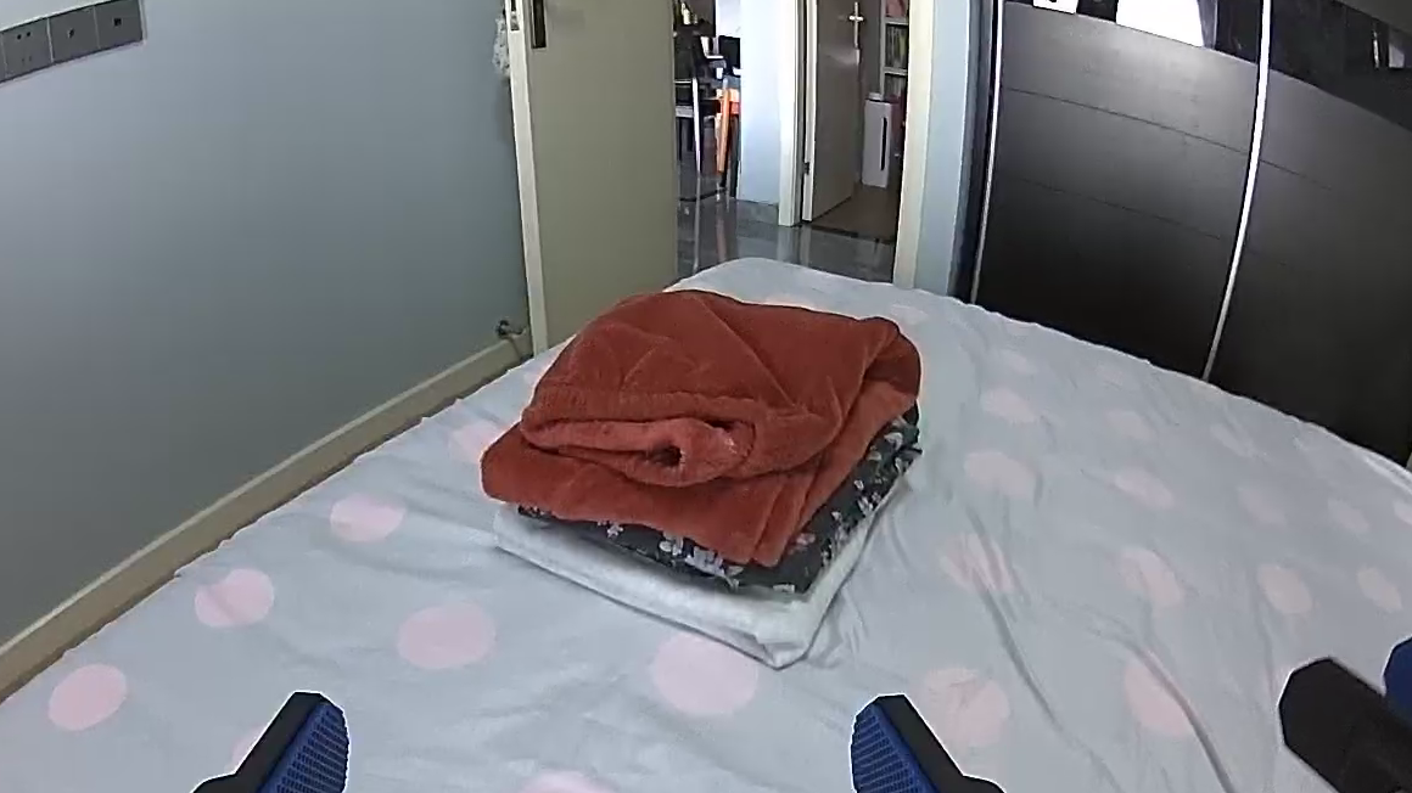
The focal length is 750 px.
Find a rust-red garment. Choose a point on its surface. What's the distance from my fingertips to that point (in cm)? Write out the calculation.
Where the fingertips would meet: pixel (594, 688), depth ~ 13.1 cm
Rust-red garment: pixel (709, 417), depth ~ 47.5 cm
Forward = object depth - fingertip depth = 47.5 - 13.1 = 34.4 cm
Right of the fingertips ~ 7.3 cm
Down from the fingertips ~ -8.3 cm
Straight-line distance = sqrt(forward**2 + right**2 + down**2) = sqrt(34.4**2 + 7.3**2 + (-8.3)**2) = 36.1 cm
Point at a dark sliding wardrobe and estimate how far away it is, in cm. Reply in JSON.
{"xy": [1135, 99], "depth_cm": 129.0}
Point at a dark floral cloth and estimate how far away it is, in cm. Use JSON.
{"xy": [891, 450], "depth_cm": 57.6}
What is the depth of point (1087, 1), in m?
1.239
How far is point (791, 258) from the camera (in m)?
2.779
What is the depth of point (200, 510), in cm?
137.2
